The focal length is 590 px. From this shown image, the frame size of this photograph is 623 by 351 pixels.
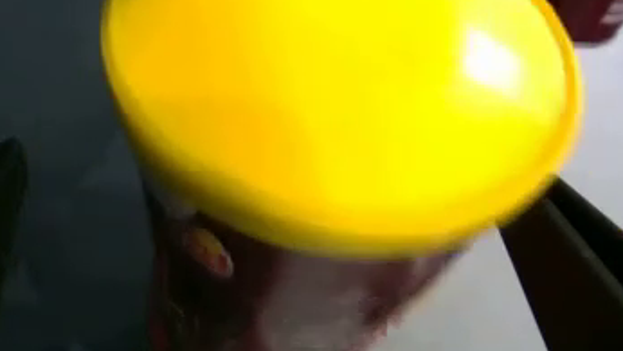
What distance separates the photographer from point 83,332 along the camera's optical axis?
25.6 cm

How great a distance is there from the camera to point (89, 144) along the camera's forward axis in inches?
12.30

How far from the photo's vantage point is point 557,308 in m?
0.108

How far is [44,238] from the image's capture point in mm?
276

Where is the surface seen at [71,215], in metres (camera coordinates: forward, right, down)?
(0.286, -0.123, 0.020)

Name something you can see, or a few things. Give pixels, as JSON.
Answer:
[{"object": "can", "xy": [339, 69]}]

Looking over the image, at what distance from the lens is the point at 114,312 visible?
0.263m

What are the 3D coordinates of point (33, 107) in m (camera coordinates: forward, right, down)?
(0.320, -0.160, -0.040)

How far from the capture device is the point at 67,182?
296mm

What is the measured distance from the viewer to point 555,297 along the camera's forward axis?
107mm

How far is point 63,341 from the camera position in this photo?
0.252 meters
